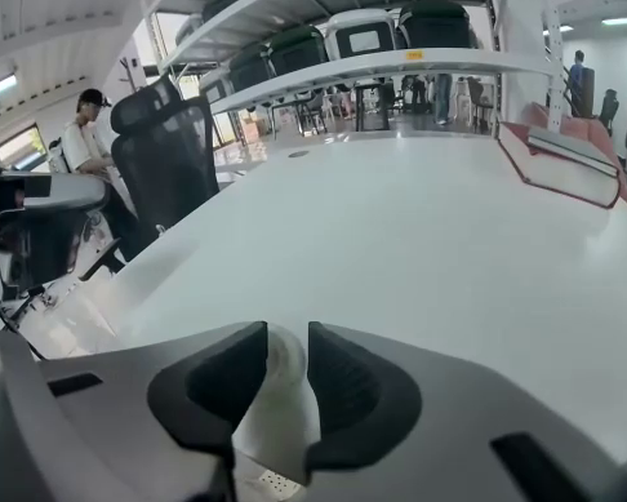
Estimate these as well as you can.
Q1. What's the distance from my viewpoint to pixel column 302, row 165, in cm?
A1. 41.0 cm.

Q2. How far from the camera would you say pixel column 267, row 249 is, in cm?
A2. 20.6 cm.

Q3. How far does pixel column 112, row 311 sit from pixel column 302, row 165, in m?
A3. 0.425 m.

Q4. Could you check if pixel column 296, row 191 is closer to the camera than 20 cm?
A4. No.

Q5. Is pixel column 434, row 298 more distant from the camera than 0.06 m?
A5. Yes.

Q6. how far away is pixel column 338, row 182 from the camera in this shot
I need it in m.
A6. 0.309 m.

